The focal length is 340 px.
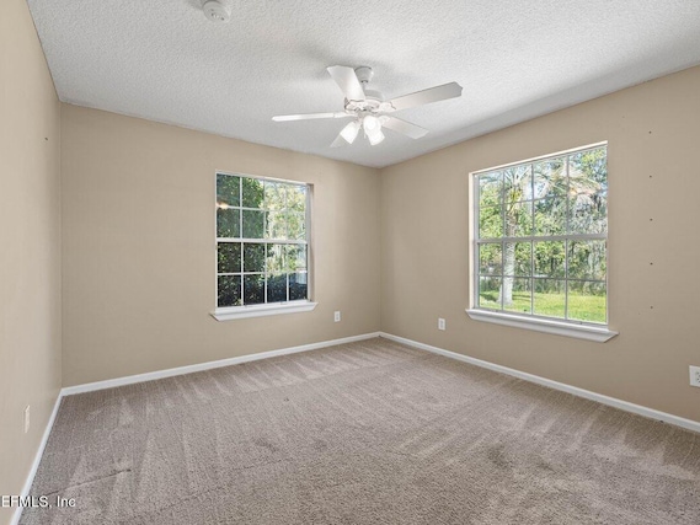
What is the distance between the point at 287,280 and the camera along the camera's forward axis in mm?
4137

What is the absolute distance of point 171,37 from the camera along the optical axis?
197 centimetres

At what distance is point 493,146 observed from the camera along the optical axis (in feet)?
11.6

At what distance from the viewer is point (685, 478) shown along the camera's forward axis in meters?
1.88

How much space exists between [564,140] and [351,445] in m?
3.00

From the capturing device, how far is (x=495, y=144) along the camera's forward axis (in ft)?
11.6

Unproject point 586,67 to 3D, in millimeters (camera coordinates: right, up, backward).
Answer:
(1604, 1334, -2388)

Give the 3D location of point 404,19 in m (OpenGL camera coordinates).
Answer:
(0.29, 1.34, -1.88)

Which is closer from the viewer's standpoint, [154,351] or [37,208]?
[37,208]

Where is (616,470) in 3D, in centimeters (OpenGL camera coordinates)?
(147, -115, -194)

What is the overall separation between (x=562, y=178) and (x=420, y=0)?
2124 millimetres

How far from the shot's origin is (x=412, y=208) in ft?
14.6

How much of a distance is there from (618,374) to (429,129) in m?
2.67

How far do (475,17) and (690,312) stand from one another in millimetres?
2392

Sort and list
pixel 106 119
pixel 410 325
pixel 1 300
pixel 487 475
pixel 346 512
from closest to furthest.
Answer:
pixel 1 300, pixel 346 512, pixel 487 475, pixel 106 119, pixel 410 325

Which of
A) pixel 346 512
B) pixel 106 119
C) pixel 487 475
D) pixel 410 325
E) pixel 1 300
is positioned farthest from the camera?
pixel 410 325

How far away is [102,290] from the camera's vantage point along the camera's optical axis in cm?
289

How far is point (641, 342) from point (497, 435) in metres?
1.34

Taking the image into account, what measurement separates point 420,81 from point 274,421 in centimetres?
273

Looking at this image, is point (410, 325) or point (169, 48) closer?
point (169, 48)

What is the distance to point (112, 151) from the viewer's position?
2930 mm

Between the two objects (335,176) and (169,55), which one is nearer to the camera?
(169,55)

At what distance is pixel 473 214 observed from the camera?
12.4 ft
